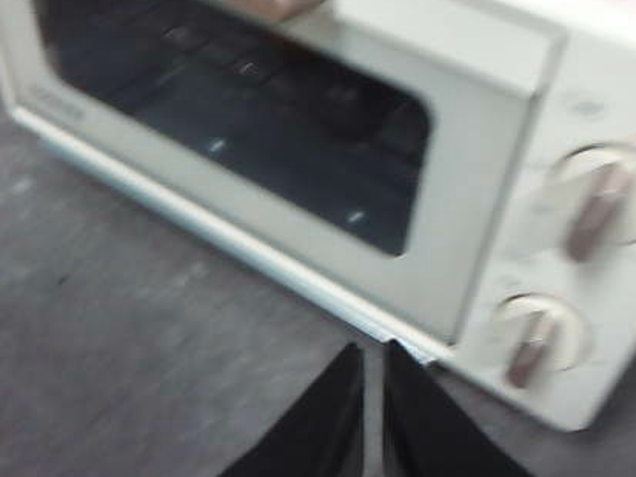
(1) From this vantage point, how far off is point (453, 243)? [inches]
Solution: 10.9in from the camera.
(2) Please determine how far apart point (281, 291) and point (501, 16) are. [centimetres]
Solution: Around 21.6cm, point to point.
